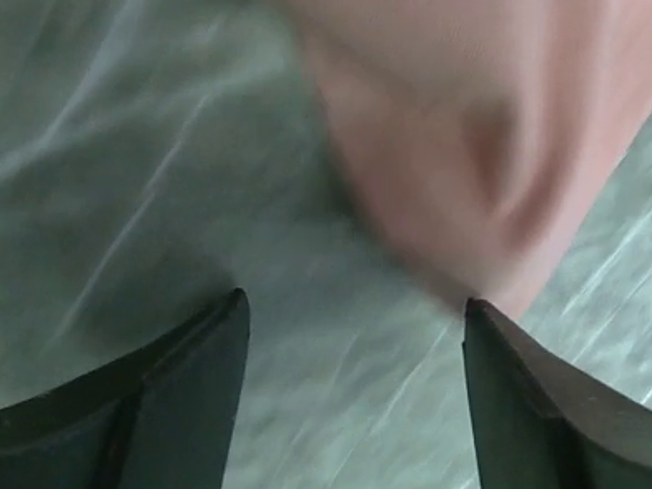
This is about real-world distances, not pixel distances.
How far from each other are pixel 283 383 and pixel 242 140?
2.79 inches

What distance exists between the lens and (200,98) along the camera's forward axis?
125mm

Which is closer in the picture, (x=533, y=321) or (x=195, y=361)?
(x=195, y=361)

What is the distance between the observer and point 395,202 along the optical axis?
5.96 inches

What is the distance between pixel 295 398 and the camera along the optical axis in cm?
18.0

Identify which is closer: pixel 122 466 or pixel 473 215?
pixel 122 466

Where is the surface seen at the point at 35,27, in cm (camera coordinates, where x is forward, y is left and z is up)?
(10.7, 4.6, 3.5)

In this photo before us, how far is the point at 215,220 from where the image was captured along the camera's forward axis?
0.14 metres

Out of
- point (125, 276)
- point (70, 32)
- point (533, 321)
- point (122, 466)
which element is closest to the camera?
point (122, 466)

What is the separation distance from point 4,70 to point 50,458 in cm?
7.0

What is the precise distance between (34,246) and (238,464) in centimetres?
8.8

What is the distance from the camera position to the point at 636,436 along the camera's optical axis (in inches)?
2.74

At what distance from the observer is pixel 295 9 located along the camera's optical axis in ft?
0.40

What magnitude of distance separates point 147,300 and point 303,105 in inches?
2.09

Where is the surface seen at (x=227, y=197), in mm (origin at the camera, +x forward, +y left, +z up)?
(139, 21, 10)

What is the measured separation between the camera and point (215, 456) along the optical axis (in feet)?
0.42

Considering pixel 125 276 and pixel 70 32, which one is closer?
pixel 70 32

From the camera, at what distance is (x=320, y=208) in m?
0.15

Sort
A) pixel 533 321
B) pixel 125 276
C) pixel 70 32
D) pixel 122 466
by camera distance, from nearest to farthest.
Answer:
pixel 122 466
pixel 70 32
pixel 125 276
pixel 533 321

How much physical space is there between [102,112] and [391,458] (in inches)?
5.88

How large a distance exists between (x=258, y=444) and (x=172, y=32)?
0.373 feet

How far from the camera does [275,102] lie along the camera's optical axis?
0.13 metres

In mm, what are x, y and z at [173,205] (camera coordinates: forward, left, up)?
(134, 30, 8)
